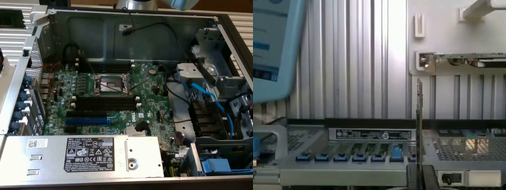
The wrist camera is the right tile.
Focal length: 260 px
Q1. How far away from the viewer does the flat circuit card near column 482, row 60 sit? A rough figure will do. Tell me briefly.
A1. The flat circuit card near column 482, row 60 lies at roughly 0.33 m from the camera.

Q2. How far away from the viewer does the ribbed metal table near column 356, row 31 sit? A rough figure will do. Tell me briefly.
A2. The ribbed metal table near column 356, row 31 lies at roughly 0.42 m from the camera.

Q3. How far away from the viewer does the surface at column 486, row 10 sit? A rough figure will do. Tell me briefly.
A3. The surface at column 486, row 10 lies at roughly 0.31 m from the camera.

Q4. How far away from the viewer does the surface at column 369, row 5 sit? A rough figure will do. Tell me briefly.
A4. The surface at column 369, row 5 lies at roughly 0.41 m from the camera.

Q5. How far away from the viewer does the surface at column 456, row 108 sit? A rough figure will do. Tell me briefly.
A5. The surface at column 456, row 108 lies at roughly 0.42 m from the camera.

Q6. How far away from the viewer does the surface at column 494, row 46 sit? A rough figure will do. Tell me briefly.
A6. The surface at column 494, row 46 lies at roughly 0.40 m from the camera.

